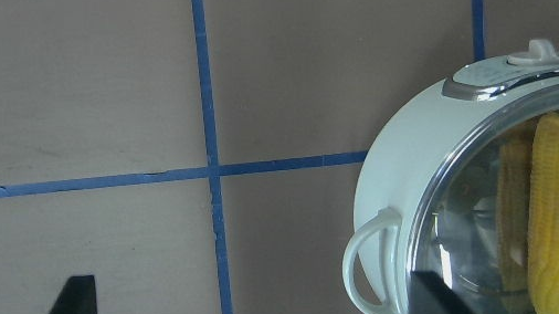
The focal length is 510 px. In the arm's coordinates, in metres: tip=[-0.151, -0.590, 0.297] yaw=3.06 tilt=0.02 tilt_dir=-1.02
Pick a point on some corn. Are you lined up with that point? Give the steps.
Corn: pixel (542, 231)
Going straight down, the gripper lands at: (226, 135)
Gap right in the picture: about 0.236 m
Gap up in the picture: about -0.062 m
Picture right, in the arm's axes = (cos(yaw), sin(yaw)) = (cos(3.06), sin(3.06)) = (-0.997, 0.082)
Picture up, in the arm's axes = (-sin(yaw), cos(yaw)) = (-0.082, -0.997)
Move = gap right * picture right + gap up * picture up = 0.236 * (-0.997, 0.082) + (-0.062) * (-0.082, -0.997) = (-0.230, 0.081) m
Goal = tip + move = (-0.151, -0.590) + (-0.230, 0.081) = (-0.381, -0.509) m
Length of the move = sqrt((-0.230)^2 + 0.081^2) = 0.244 m
Lined up (within 0.02 m)? 0.244 >= 0.02, so no
